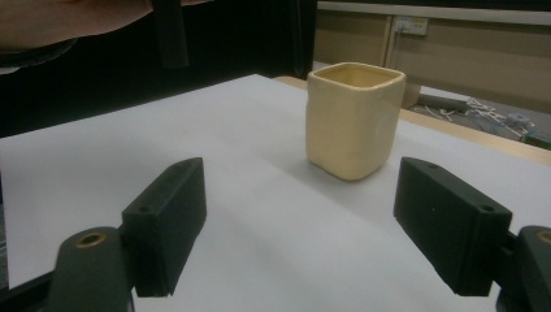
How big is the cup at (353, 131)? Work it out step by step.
Real span ~ 14.0 cm
Opposite edges: (351, 180), (357, 64)
Apparent span = sqrt((357 - 351)**2 + (180 - 64)**2) = 116 px
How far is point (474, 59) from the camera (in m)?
1.310
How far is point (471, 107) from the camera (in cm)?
202.7
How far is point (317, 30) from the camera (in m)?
1.829
